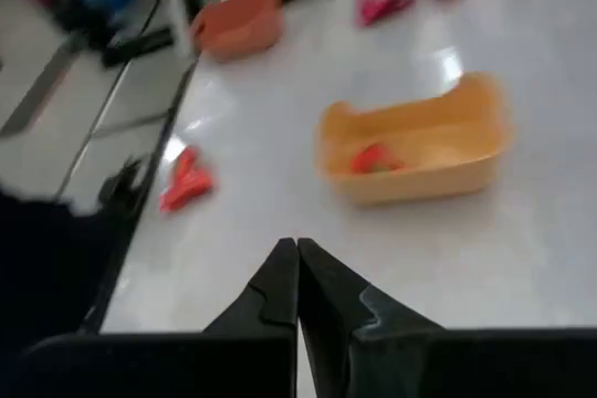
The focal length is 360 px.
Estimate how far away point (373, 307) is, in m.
0.066
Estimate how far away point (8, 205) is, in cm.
42.2
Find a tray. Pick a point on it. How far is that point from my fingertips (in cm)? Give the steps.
Where the fingertips would meet: pixel (299, 260), depth ≈ 10.9 cm
Tray: pixel (415, 137), depth ≈ 36.9 cm
Ahead = object depth - fingertip depth = 36.9 - 10.9 = 26.0 cm
Right of the fingertips ≈ 14.5 cm
Down from the fingertips ≈ -8.1 cm
Distance = √(ahead² + right² + down²) = √(26.0² + 14.5² + (-8.1)²) = 30.9 cm
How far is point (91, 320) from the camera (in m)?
0.422
